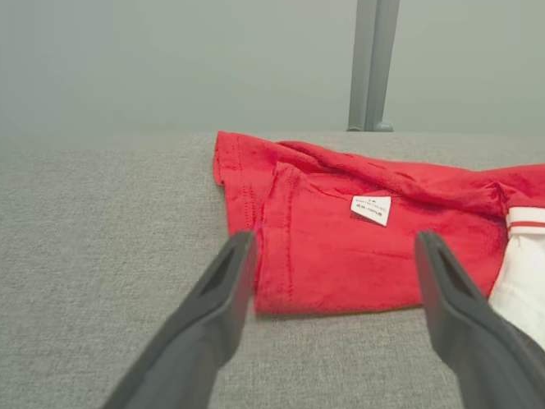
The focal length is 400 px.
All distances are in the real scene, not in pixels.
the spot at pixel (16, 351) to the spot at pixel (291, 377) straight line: 13.6cm
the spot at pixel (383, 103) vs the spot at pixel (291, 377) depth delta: 56.0cm
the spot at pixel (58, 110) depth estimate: 74.2cm
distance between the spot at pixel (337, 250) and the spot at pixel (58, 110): 68.3cm
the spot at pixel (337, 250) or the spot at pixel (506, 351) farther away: the spot at pixel (337, 250)
